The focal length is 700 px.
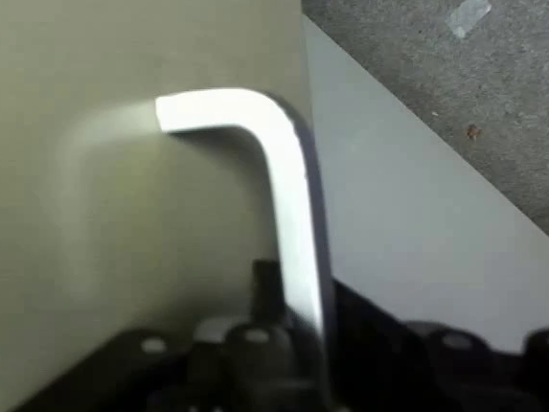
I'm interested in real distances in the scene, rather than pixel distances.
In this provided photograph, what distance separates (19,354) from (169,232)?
0.169 ft

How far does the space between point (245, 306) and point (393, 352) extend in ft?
0.10

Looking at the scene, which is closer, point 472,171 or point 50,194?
point 50,194

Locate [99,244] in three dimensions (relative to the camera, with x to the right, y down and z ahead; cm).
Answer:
(-4.0, 0.9, 15.6)

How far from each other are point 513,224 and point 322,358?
3.061 feet

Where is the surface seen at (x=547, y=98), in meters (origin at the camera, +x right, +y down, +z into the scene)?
(0.411, -0.163, 1.184)

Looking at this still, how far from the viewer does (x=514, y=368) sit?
0.13m

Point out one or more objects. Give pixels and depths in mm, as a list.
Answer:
- handle (295, 206): 156 mm

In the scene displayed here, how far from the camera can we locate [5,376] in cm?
13.2

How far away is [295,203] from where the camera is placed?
15.6 centimetres

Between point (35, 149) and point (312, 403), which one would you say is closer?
point (312, 403)

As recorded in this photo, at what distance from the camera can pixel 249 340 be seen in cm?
12.6

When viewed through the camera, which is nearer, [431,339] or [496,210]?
[431,339]

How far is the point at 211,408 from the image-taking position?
0.12 meters

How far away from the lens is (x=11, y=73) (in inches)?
5.74

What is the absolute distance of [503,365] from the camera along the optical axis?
0.13 meters

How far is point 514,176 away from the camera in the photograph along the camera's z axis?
1.21 m
